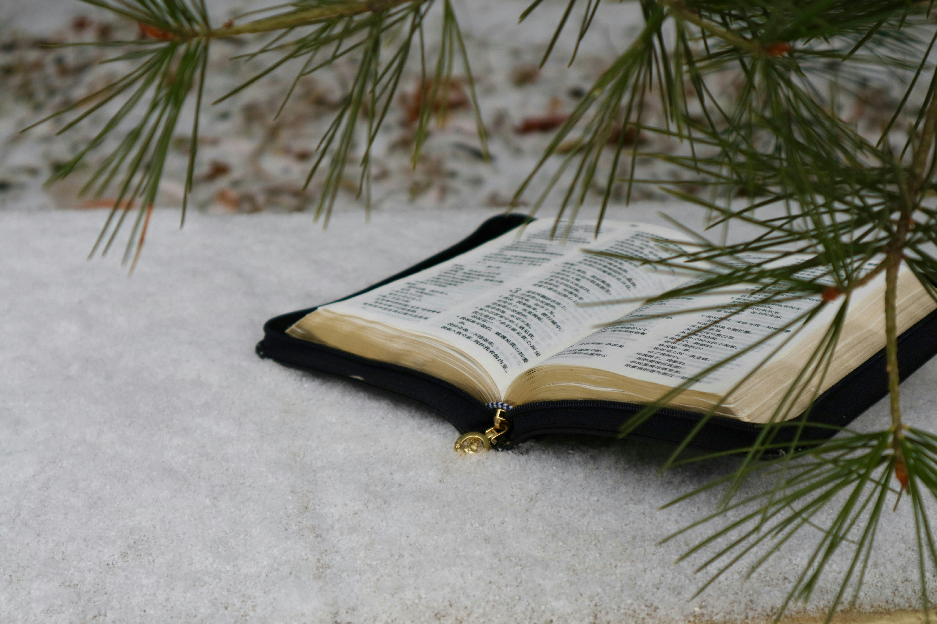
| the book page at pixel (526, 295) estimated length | 17.4 cm |
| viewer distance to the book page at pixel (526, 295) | 54.4 cm |
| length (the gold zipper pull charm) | 2.8 cm |
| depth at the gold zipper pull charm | 48.4 cm |
